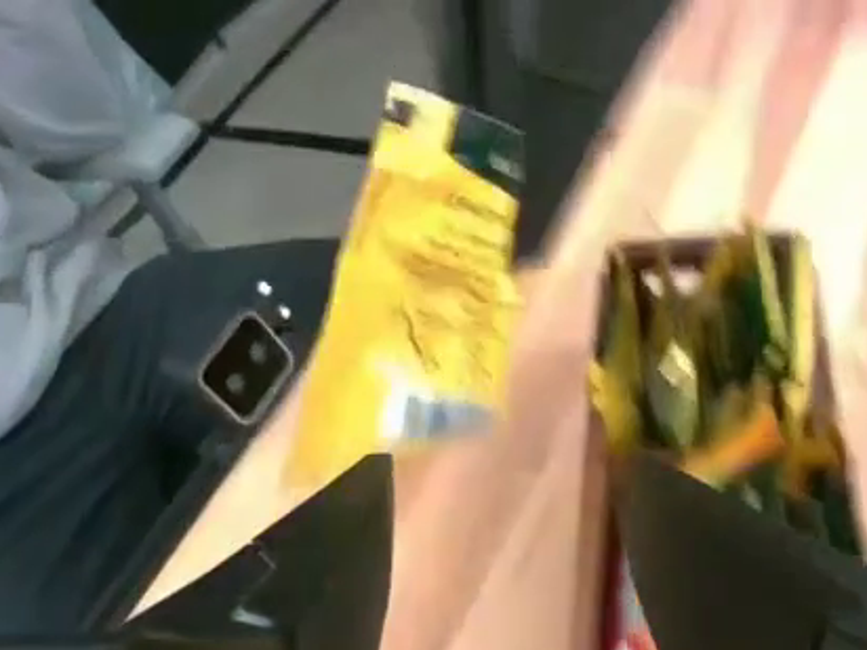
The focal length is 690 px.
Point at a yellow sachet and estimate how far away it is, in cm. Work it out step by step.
Pixel: (405, 381)
Endpoints: (334, 280), (511, 329)
Size in the image = √((511 - 334)² + (329 - 280)²) = 184 px
True size ≈ 3.3 cm
Distance from the camera = focal length · true size / size in the image = 690 · 3.3 / 184 = 12.4 cm
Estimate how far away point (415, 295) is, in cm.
11.8
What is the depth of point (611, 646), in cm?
23.9
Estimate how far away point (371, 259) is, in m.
0.115
